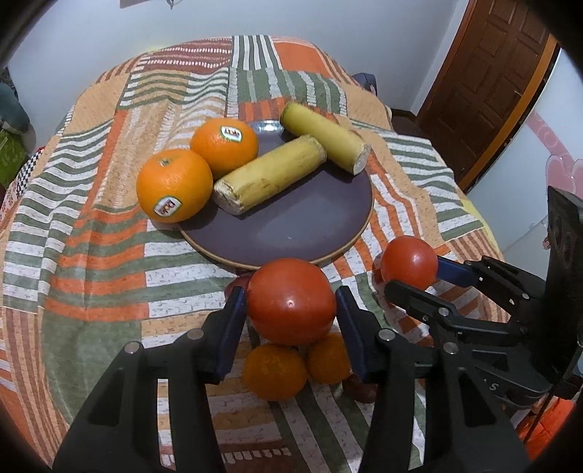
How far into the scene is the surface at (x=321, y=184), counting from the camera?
22.3cm
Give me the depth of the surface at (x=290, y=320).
10.0cm
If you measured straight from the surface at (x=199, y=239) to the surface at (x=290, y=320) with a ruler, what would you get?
10.1cm
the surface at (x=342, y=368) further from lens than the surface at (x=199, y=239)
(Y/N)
N
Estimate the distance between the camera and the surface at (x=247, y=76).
32.7cm
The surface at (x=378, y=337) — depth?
7.0cm
